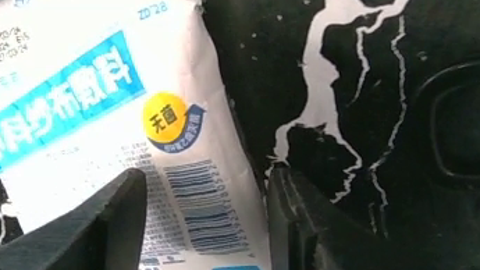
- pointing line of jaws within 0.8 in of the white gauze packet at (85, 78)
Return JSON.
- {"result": false}
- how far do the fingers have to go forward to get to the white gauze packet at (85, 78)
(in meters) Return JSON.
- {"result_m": 0.017}
